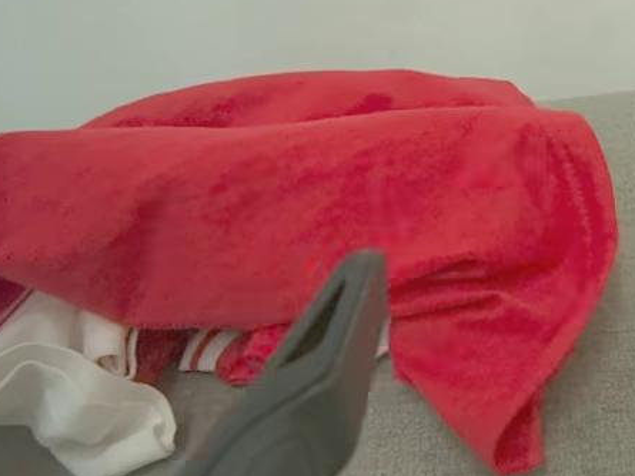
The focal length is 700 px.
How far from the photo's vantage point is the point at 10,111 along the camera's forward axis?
800 millimetres

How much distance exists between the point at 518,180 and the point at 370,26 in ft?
1.503

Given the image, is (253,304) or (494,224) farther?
(253,304)

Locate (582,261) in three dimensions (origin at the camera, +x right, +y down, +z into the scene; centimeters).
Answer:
(8.3, 0.7, 21.2)

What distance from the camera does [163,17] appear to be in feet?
2.309

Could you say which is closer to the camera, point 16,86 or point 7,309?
point 7,309

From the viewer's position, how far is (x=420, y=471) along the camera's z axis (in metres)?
0.218

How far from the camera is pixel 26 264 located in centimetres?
25.6

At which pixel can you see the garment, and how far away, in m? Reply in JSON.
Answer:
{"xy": [207, 211], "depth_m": 0.247}

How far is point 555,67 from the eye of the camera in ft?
2.012

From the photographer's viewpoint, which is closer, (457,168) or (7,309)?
(457,168)

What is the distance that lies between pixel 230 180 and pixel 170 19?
50.0cm

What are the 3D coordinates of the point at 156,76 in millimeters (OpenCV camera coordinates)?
(-142, -151, 734)

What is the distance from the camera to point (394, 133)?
9.39 inches

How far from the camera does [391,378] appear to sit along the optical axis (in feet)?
0.831

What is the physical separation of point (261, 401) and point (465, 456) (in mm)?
146

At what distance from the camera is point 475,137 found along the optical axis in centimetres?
23.0

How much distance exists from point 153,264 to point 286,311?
4.4 cm
